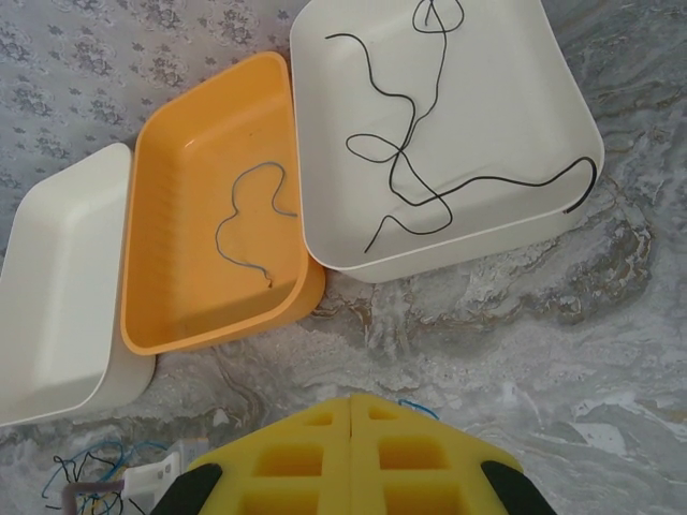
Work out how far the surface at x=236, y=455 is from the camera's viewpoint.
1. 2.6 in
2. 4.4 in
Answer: 1
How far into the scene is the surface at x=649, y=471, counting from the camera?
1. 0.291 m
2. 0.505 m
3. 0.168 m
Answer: 1
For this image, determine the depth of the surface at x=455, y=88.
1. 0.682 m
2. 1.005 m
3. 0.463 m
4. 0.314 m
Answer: 3
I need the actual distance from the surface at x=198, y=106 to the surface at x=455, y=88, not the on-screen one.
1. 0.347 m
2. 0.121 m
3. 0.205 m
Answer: 1
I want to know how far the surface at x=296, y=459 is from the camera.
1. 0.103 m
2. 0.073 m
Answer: 2
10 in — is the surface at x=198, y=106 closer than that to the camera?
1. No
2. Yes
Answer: 1
